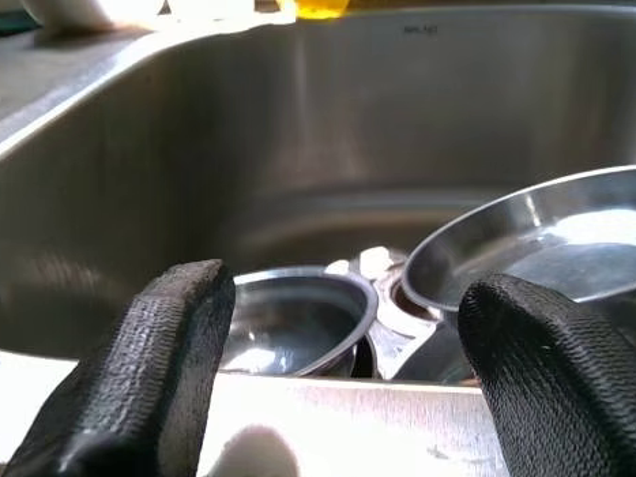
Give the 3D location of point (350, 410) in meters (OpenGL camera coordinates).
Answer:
(0.006, -0.032, -0.102)

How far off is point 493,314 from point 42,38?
0.509 meters

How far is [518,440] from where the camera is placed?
8.5 centimetres

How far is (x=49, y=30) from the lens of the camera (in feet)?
1.608

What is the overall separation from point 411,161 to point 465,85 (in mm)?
85

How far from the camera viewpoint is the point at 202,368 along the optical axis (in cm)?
8.5

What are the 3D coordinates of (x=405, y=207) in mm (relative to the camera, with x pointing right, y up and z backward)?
(83, 29, -535)

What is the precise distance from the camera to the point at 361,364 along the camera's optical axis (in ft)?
1.018

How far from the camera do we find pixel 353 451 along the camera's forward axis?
9.5cm

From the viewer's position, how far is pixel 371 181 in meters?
0.547

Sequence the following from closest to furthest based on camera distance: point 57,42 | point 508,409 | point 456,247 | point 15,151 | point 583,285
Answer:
point 508,409
point 15,151
point 583,285
point 456,247
point 57,42

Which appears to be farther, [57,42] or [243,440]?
[57,42]

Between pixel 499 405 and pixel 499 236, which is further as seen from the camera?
pixel 499 236

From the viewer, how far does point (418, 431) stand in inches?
3.82

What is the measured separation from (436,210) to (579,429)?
47.0 cm

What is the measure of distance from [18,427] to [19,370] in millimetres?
17

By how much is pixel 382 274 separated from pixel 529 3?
0.880 ft

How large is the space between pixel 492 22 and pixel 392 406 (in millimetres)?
459

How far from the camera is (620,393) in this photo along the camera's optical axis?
0.206ft

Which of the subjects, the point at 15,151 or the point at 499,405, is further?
the point at 15,151

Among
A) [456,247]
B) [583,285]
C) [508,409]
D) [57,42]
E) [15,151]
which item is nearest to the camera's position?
[508,409]

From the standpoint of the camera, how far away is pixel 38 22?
485 mm

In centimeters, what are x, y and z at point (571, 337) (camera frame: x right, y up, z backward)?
(3.3, -1.3, -7.2)
